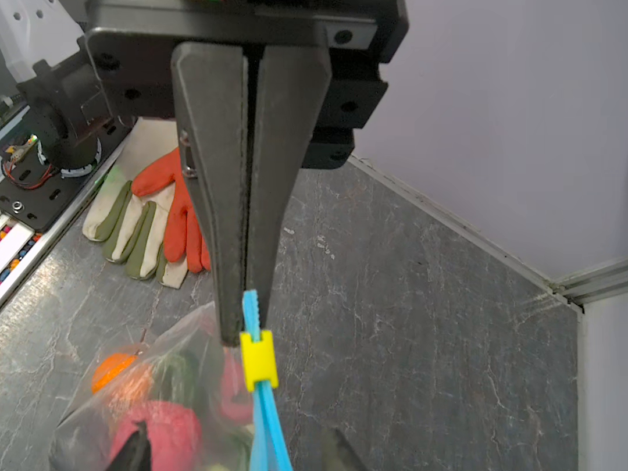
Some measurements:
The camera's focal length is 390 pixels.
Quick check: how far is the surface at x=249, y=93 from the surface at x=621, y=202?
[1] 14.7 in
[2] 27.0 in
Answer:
2
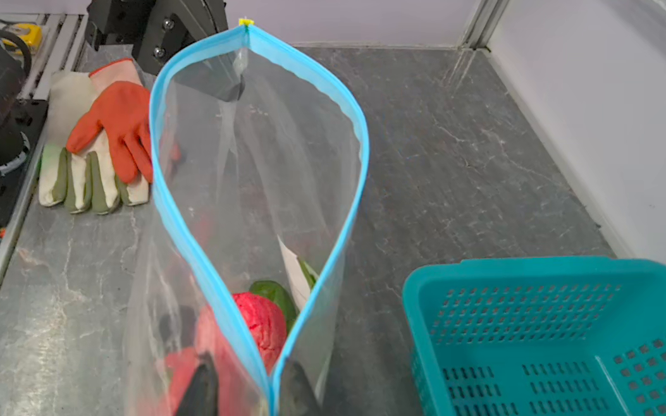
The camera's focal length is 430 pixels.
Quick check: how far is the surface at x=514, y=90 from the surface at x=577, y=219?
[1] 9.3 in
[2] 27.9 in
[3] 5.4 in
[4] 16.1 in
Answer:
1
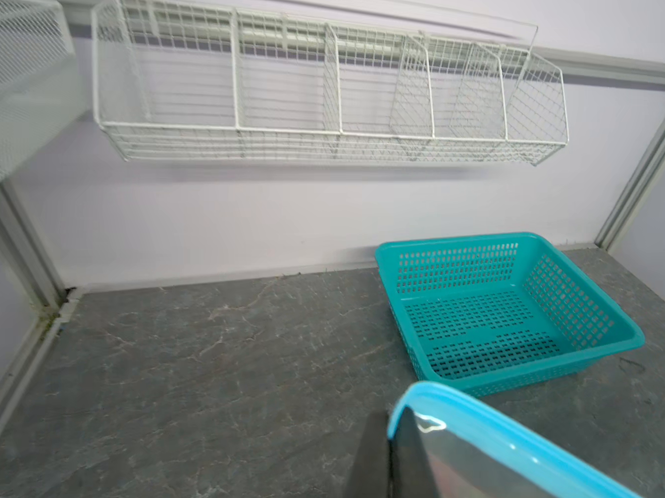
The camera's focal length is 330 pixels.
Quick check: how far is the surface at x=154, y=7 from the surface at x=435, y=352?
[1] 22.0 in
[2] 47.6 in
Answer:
1
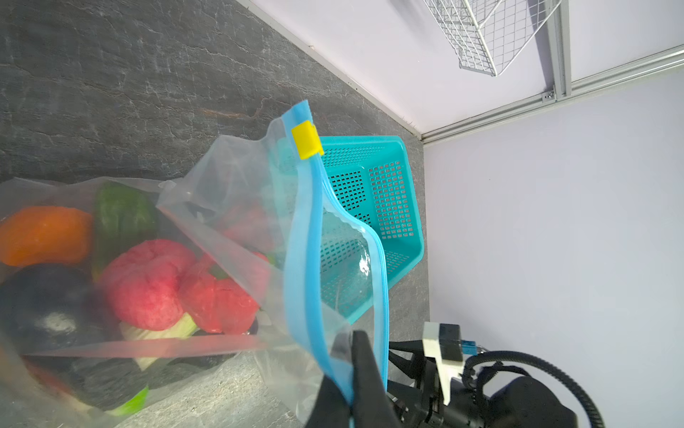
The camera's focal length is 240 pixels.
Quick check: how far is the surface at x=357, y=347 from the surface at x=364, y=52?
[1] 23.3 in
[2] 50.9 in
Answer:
1
